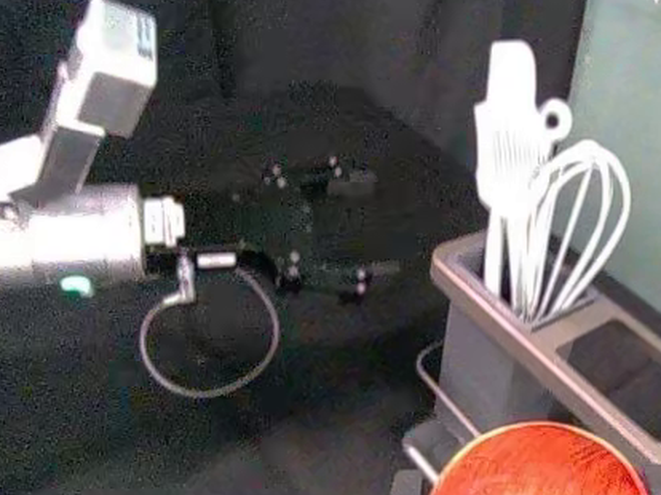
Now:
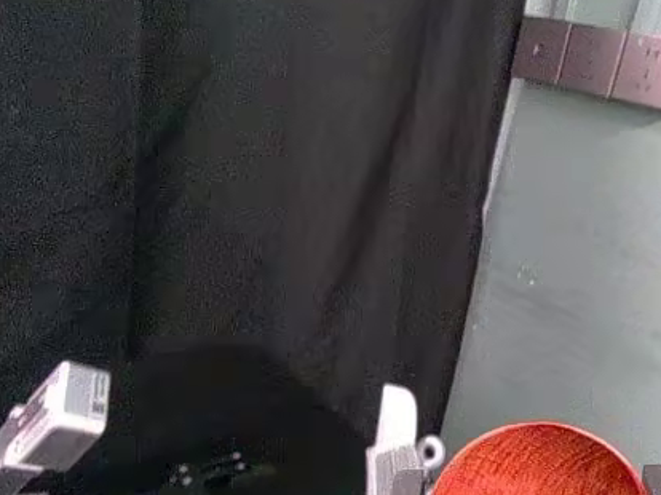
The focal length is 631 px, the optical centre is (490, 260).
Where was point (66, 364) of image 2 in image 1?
[98, 3]
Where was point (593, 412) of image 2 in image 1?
out of view
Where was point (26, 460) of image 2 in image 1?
[80, 118]
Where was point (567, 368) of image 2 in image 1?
out of view
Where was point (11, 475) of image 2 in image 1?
[72, 135]
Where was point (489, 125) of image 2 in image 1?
out of view
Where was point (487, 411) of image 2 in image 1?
hidden
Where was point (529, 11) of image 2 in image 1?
out of view
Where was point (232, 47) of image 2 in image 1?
out of view
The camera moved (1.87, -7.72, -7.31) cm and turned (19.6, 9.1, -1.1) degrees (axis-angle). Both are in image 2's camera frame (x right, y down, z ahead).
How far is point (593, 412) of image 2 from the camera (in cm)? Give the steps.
Match in image 1: out of view, so can't triangulate
Depth: about 90.4 cm
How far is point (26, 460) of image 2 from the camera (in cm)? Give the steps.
Match in image 1: (80, 118)
Lens distortion: too large to triangulate
Depth: about 31.4 cm
